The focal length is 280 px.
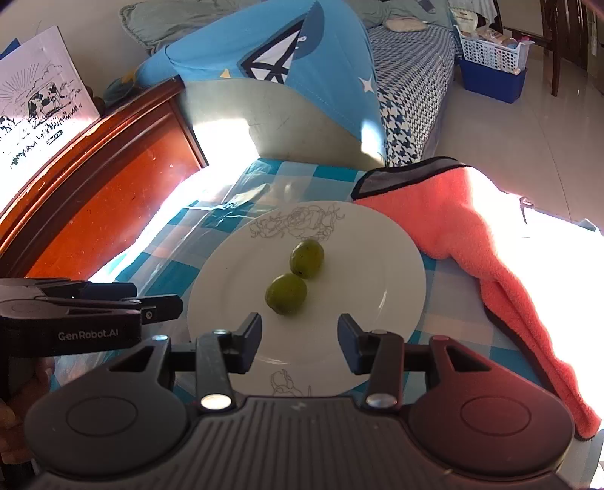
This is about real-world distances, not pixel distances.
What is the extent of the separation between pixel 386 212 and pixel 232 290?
6.61 inches

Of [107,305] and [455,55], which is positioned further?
[455,55]

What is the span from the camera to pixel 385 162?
35.9 centimetres

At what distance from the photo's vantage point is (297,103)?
0.316 metres

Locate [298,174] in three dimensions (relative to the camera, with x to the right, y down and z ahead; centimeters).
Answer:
(0.0, -10.6, 36.8)

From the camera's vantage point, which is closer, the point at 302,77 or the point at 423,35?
the point at 302,77

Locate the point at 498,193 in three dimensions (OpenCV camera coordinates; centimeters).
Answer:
(18.9, -5.7, 21.2)

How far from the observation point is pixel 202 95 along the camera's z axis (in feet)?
1.223

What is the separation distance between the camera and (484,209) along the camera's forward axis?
0.205 m

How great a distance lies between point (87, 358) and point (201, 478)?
332 mm

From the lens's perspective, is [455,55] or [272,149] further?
[455,55]

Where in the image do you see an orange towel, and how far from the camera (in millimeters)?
(476,241), 185 millimeters

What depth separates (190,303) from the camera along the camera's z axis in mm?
244

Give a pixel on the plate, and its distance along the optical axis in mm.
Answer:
(377,271), 226 mm

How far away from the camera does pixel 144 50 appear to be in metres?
0.504

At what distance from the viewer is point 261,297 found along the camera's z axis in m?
0.244

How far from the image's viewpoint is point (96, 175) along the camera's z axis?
30.8 centimetres

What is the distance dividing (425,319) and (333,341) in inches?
2.83

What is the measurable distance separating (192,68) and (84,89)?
7.06 inches
